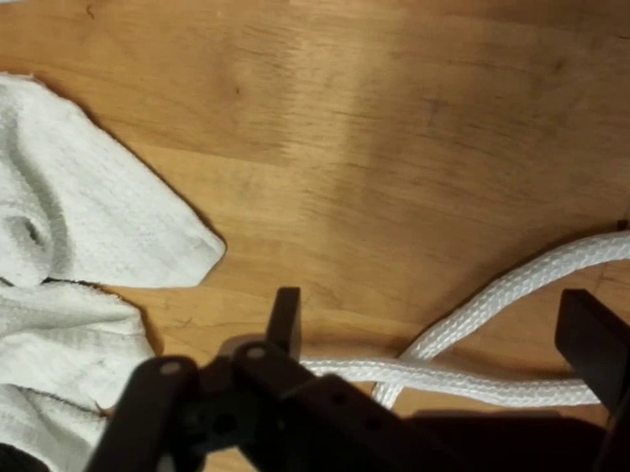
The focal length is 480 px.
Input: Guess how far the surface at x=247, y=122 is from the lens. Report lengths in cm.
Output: 23.8 cm
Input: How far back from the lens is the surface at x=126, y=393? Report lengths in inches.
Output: 4.0 in
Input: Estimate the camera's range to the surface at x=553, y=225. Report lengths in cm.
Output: 23.1 cm
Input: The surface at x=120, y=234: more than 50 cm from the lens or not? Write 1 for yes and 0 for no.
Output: 0
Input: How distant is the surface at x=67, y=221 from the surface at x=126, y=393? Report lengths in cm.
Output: 19.7 cm
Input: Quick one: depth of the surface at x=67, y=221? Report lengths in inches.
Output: 10.6 in
